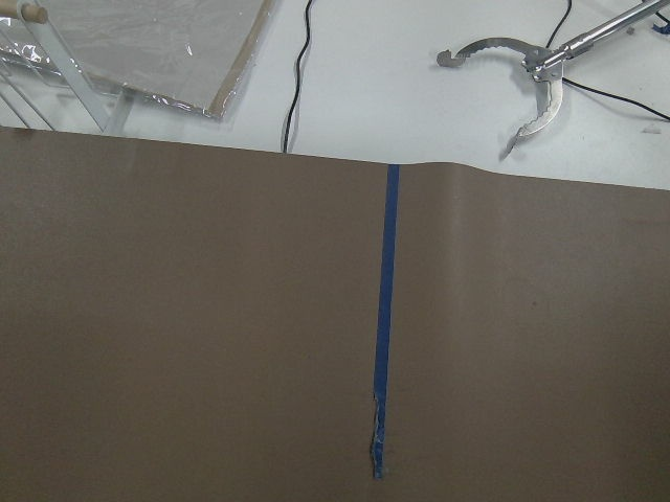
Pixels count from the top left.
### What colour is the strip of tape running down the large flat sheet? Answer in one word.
Blue

### Say the depth of the plastic sheet at (158, 43). (Unit: meters) Tell me briefly.
Approximately 0.593 meters.

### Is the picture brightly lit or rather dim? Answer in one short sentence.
The picture is rather dim, especially across the lower part.

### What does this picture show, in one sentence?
A large brown sheet with a strip of blue tape on it covers most of a white surface, with a curved metal clamp-like tool, black cables and a clear plastic-covered item beyond its edge.

### Where along the depth axis is pixel (578, 270), counting from the camera, in meters? Tell me briefly.
0.407 meters, roughly.

